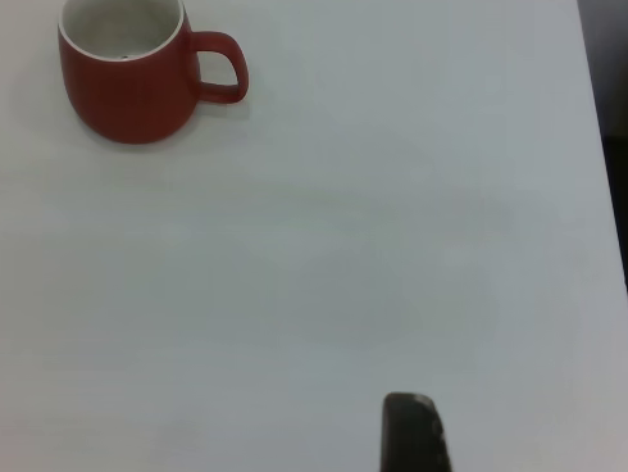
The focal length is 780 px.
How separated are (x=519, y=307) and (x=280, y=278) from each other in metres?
0.159

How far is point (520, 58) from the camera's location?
24.65 inches

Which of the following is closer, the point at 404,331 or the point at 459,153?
the point at 404,331

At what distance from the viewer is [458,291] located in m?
0.524

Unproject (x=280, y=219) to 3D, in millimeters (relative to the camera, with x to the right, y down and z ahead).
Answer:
(-24, -11, 539)

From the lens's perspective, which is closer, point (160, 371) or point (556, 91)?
point (160, 371)

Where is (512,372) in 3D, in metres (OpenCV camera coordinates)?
(0.124, 0.086, 0.499)

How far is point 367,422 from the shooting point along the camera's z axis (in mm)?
476

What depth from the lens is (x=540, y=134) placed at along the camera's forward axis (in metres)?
0.592

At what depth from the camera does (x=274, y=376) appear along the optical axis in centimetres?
48.5

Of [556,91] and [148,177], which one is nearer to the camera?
[148,177]

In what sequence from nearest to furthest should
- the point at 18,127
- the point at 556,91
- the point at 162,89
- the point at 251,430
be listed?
the point at 251,430, the point at 162,89, the point at 18,127, the point at 556,91

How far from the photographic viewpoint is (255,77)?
0.597m

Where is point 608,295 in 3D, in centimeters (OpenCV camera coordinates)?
(19.5, 4.0, 53.2)

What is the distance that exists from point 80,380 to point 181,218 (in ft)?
0.419

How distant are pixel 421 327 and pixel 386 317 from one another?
2.3 centimetres

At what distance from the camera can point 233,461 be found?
459 mm

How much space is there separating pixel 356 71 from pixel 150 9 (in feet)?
0.535

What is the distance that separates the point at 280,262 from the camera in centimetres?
52.3

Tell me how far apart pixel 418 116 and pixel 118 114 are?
0.726 feet

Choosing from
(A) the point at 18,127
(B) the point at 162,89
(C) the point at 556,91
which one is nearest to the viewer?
(B) the point at 162,89

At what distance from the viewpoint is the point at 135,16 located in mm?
558

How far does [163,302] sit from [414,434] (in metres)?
0.407
